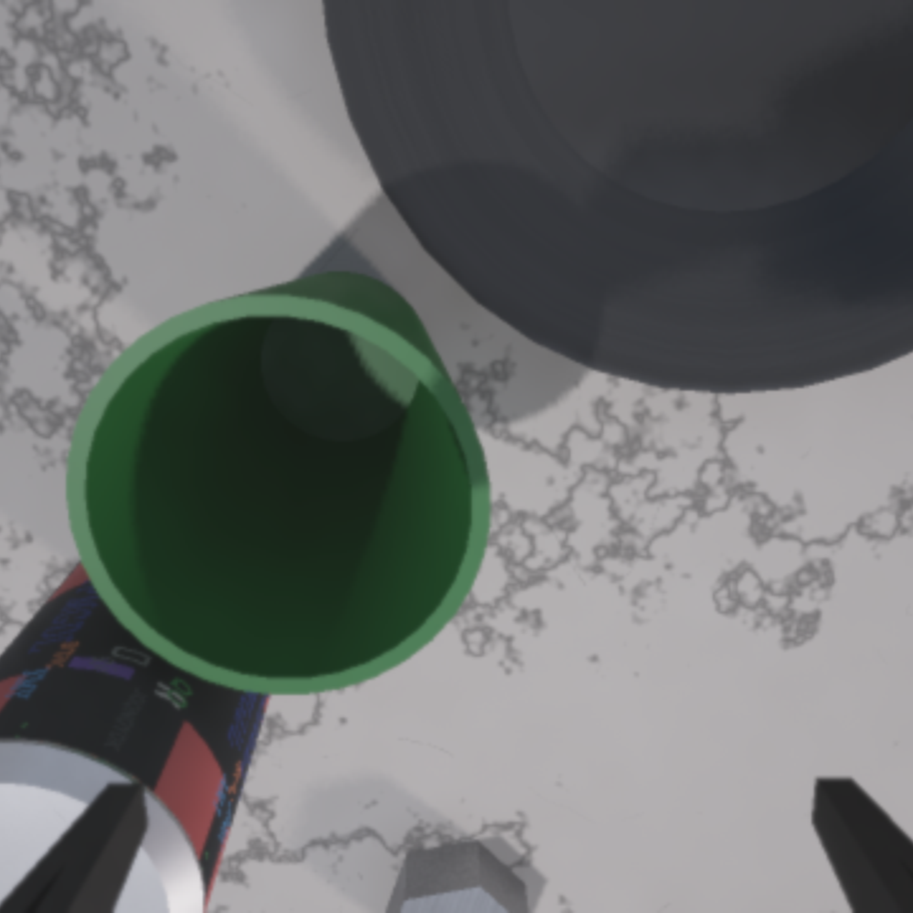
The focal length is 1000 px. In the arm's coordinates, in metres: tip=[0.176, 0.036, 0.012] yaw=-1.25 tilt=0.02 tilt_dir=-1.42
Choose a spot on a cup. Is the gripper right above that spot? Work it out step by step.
Cup: pixel (282, 488)
Going straight down, the gripper lands at: (459, 525)
Gap right in the image: about -0.040 m
Gap up in the image: about -0.013 m, ignoring height (the point only appears above the landing spot because of the viewpoint)
Image right, in the arm's axes = (cos(yaw), sin(yaw)) = (cos(-1.25), sin(-1.25)) = (0.315, -0.949)
Image up, in the arm's axes = (-sin(yaw), cos(yaw)) = (0.949, 0.315)
Move = gap right * image right + gap up * image up = -0.040 * (0.315, -0.949) + (-0.013) * (0.949, 0.315) = (-0.025, 0.034) m
Goal = tip + move = (0.176, 0.036) + (-0.025, 0.034) = (0.151, 0.070) m
Distance to move = sqrt((-0.025)^2 + 0.034^2) = 0.042 m
Lined up (within 0.02 m)? 0.042 >= 0.02, so no
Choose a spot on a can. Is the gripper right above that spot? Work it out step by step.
Can: pixel (54, 762)
Going straight down, the gripper lands at: (459, 525)
Gap right in the image: about -0.060 m
Gap up in the image: about -0.021 m
Image right, in the arm's axes = (cos(yaw), sin(yaw)) = (cos(-1.25), sin(-1.25)) = (0.315, -0.949)
Image up, in the arm's axes = (-sin(yaw), cos(yaw)) = (0.949, 0.315)
Move = gap right * image right + gap up * image up = -0.060 * (0.315, -0.949) + (-0.021) * (0.949, 0.315) = (-0.039, 0.050) m
Goal = tip + move = (0.176, 0.036) + (-0.039, 0.050) = (0.137, 0.086) m
Distance to move = sqrt((-0.039)^2 + 0.050^2) = 0.063 m
Lined up (within 0.02 m)? 0.063 >= 0.02, so no
